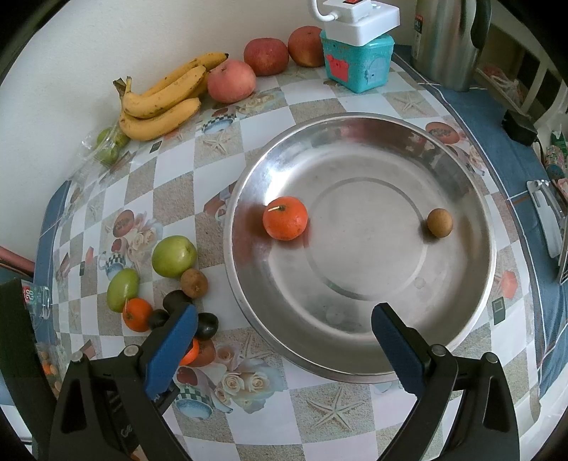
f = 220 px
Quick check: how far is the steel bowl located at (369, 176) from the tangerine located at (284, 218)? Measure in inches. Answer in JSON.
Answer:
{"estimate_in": 3.8}
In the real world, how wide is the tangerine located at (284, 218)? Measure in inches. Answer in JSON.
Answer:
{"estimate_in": 1.4}
